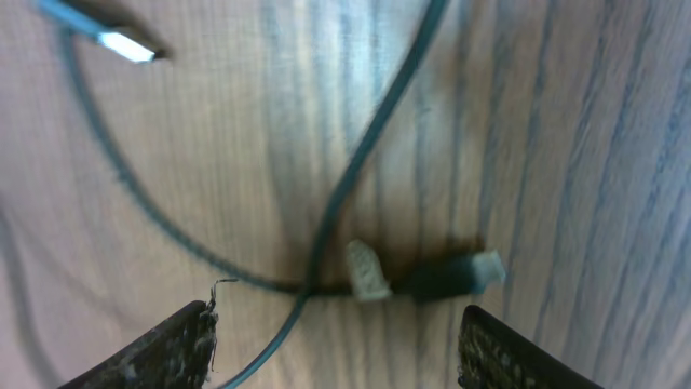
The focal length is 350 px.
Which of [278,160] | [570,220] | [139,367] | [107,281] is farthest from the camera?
[107,281]

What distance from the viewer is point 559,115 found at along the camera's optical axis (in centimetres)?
8.4

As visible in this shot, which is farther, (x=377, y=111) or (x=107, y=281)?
(x=107, y=281)

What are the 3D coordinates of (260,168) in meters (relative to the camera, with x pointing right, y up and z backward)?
(-0.027, 0.008, -0.116)

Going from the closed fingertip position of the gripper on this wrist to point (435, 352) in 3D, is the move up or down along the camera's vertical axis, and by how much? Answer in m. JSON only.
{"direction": "down", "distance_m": 0.019}

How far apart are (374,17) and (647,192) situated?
0.079m

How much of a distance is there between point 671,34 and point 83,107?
0.179 m

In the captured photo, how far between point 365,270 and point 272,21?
0.266ft

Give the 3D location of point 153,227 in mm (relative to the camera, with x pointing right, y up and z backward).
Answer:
(-77, -14, -143)

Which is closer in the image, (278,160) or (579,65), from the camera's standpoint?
(579,65)

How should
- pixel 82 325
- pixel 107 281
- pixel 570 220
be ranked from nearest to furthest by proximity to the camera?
1. pixel 570 220
2. pixel 107 281
3. pixel 82 325

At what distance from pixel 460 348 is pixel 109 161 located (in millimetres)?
144

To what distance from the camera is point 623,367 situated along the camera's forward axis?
98 mm

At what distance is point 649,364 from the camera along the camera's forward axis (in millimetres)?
96

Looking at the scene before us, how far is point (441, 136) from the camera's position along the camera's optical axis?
0.094 m

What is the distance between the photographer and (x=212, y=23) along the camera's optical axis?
105mm

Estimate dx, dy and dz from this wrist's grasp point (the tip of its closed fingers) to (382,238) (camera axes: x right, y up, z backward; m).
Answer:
(0.013, 0.021, -0.015)

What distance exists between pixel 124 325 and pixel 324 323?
0.112 metres

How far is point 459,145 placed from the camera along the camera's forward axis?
9.3 cm

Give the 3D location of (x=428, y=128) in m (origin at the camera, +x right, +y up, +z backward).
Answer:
(0.023, 0.018, -0.095)

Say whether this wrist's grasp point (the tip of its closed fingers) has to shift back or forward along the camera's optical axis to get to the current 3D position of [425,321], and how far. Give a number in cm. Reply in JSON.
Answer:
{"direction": "forward", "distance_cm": 2.0}

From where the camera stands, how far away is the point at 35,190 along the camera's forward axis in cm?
16.1

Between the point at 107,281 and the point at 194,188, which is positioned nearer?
the point at 194,188

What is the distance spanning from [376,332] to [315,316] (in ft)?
0.075

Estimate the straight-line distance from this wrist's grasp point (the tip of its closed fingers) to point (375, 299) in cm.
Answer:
2.6

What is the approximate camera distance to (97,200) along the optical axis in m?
0.148

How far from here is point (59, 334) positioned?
0.197m
